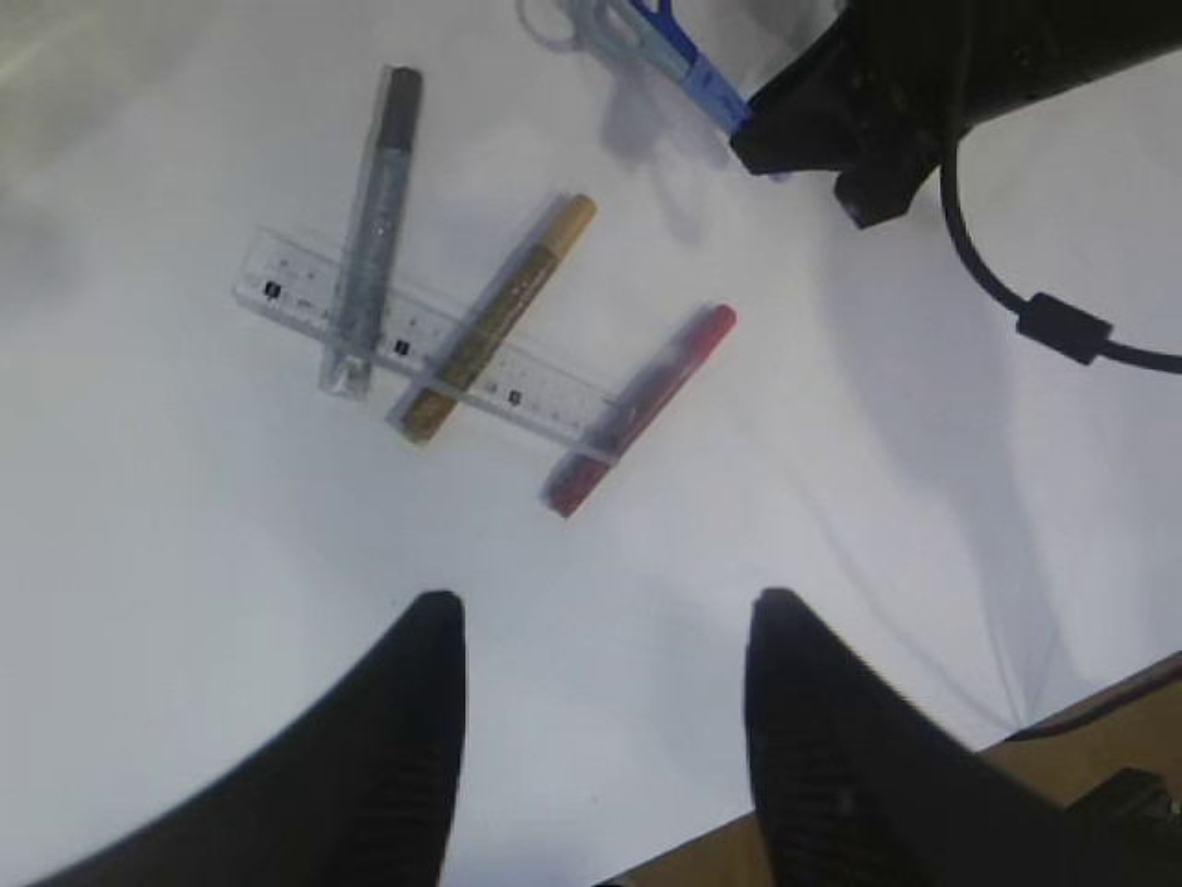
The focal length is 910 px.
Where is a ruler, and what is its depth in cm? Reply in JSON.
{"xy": [285, 285], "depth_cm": 33.2}
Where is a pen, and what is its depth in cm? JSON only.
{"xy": [658, 387], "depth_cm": 41.0}
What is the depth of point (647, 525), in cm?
41.1
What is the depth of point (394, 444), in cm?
35.3
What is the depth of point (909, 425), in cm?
50.0
